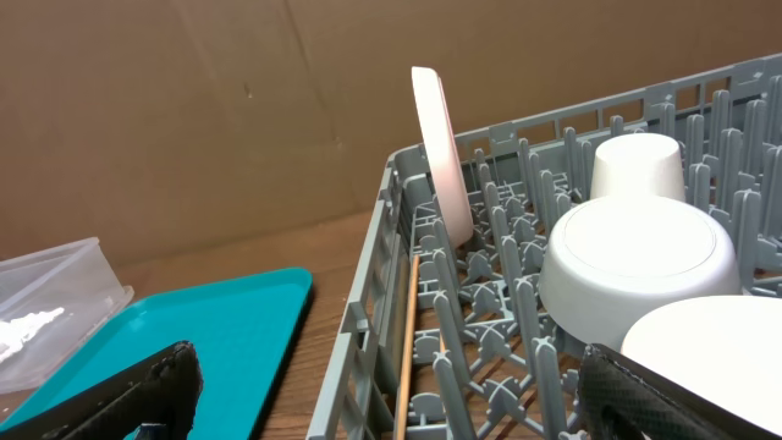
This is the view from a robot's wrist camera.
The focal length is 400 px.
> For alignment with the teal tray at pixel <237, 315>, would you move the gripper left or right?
Easy: left.
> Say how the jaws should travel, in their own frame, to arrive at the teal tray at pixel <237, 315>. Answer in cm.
It's 18.3 centimeters to the left, 23.4 centimeters down and 31.3 centimeters forward in the gripper's frame.
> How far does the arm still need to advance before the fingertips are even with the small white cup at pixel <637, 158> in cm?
21.6 centimeters ahead.
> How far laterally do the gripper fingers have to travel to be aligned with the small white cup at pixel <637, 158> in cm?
Just about 18.6 centimeters to the right.
